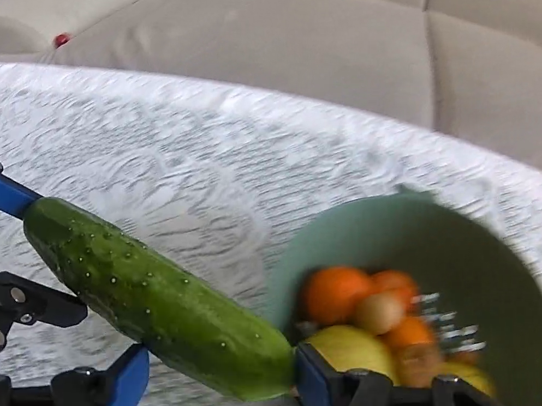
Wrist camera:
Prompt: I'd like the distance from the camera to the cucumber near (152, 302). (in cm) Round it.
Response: 14 centimetres.

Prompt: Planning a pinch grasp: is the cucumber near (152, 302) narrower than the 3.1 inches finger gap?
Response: Yes.

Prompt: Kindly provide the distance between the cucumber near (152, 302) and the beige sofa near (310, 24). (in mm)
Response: 744 millimetres.

